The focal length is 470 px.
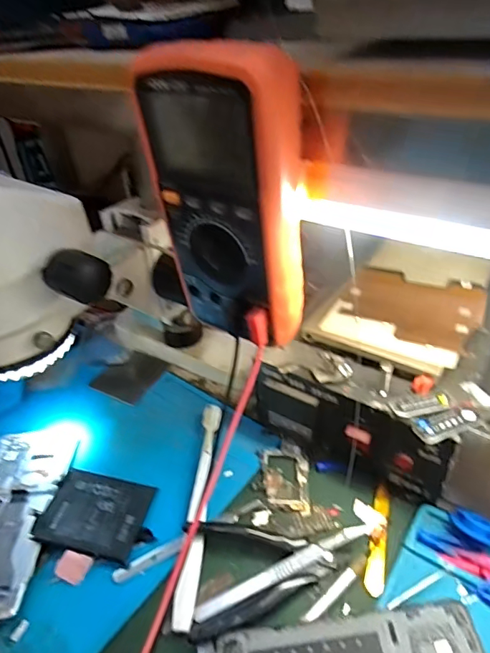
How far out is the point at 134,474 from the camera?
40.9 cm

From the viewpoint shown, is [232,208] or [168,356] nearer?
[232,208]

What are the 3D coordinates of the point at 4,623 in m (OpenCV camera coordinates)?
(-0.161, 0.199, 0.315)

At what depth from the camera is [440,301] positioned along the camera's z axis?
15.80 inches

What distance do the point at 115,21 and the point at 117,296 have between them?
7.93 inches

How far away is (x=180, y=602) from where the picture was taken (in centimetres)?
31.7

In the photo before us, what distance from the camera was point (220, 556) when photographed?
1.128ft

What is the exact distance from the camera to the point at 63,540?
13.78 inches

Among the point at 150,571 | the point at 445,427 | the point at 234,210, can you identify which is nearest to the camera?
the point at 234,210

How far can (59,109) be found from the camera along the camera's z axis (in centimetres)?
80.4

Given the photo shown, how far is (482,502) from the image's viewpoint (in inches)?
13.24

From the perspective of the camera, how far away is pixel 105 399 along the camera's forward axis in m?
0.483

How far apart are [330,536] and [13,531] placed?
0.804ft

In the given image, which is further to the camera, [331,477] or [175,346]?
[175,346]

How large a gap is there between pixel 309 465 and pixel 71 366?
282 mm

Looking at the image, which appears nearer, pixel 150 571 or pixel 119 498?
pixel 150 571

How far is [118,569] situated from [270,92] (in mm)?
328

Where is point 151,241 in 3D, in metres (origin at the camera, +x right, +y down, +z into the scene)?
(-0.079, -0.072, 0.398)

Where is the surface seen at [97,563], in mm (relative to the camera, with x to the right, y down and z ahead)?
(-108, 173, 343)

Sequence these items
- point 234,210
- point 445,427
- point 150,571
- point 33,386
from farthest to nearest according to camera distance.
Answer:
point 33,386 → point 150,571 → point 445,427 → point 234,210

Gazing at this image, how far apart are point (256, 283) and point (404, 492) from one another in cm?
21.6

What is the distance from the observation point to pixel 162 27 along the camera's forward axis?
1.102ft

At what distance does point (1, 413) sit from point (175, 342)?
0.611ft
